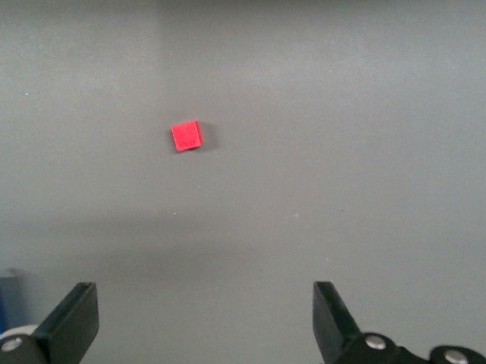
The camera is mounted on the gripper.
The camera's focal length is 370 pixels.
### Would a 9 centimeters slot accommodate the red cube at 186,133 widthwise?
Yes.

